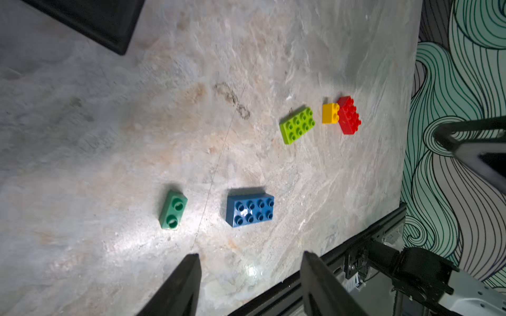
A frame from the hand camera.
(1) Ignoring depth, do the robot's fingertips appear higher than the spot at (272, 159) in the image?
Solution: no
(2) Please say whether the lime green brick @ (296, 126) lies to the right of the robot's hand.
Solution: yes
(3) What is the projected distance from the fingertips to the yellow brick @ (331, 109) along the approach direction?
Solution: 24.4 centimetres
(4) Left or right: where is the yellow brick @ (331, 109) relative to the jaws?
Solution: right
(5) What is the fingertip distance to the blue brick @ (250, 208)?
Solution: 12.6 centimetres
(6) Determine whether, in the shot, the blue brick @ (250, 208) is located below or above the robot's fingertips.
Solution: above
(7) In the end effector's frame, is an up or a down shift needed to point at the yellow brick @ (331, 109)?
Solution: up
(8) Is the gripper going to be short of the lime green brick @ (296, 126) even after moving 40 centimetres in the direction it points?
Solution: no
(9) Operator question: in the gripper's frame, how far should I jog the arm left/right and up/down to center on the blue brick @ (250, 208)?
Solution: right: 0.1 centimetres / down: 6.1 centimetres
